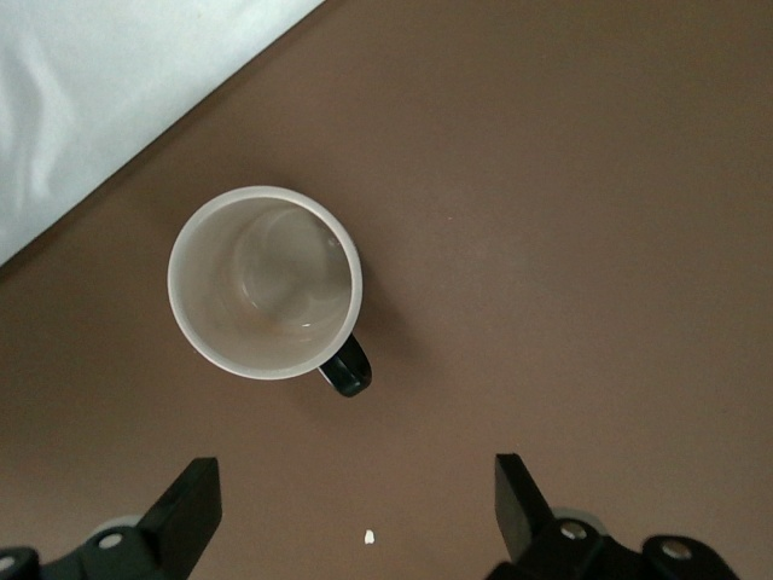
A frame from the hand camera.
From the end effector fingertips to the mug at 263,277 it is 180 mm.
